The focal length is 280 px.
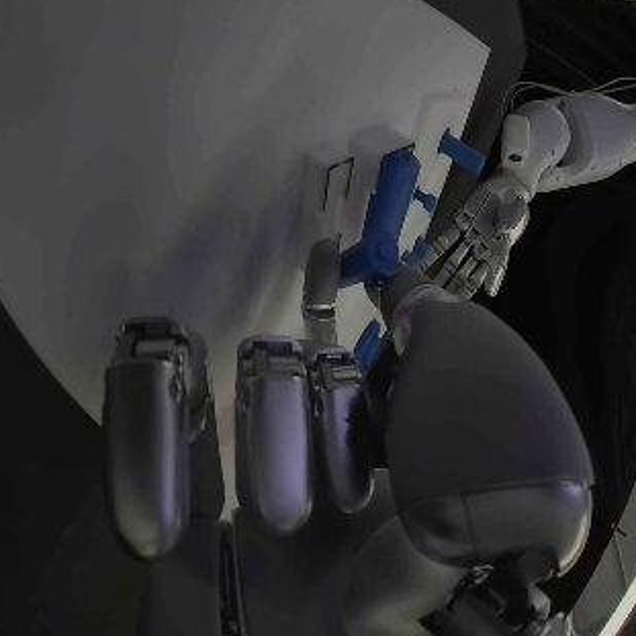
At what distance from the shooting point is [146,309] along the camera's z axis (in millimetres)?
86

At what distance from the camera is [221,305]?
0.118m

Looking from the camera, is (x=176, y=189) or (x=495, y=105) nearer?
(x=176, y=189)

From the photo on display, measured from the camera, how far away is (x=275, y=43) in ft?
0.241

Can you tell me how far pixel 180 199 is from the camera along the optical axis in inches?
3.11

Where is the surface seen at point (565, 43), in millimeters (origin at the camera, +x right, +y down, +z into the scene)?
(1047, -1010, 650)

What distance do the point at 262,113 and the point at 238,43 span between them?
0.022 m

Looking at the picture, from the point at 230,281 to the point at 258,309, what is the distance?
0.098 ft

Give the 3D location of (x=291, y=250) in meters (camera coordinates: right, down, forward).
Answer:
(-0.014, -0.028, 0.141)

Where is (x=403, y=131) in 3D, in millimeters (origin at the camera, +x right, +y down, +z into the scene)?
(56, -104, 167)

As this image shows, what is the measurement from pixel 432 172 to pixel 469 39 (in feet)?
0.373

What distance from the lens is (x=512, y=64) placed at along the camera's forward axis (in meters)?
0.345

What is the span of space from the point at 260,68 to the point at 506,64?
488mm

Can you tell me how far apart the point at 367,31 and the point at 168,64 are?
0.088 m

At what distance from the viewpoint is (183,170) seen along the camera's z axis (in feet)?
0.245

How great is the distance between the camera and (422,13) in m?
0.112

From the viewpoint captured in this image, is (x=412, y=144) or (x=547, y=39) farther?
(x=547, y=39)

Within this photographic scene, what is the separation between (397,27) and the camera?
0.352 ft

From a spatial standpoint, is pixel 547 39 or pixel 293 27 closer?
pixel 293 27

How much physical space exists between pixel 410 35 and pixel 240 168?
11.7cm

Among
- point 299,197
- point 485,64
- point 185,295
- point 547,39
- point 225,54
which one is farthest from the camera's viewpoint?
point 547,39

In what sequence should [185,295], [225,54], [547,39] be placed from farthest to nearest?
[547,39] > [185,295] > [225,54]

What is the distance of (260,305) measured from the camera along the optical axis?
14.2 cm
